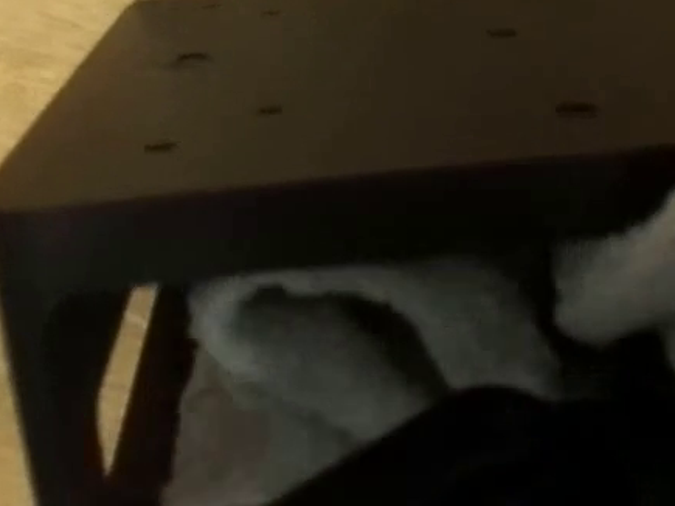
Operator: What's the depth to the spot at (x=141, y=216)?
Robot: Roughly 4.7 in
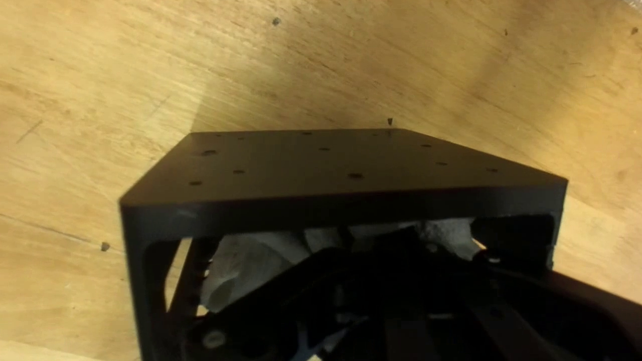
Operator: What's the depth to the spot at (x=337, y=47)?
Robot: Roughly 8.7 in
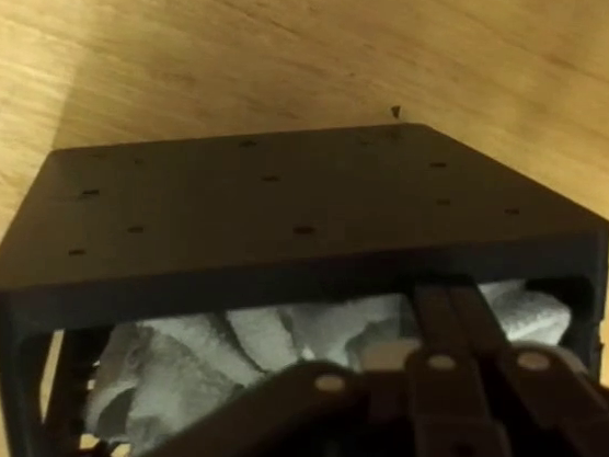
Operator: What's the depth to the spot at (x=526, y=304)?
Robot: Roughly 7.3 in
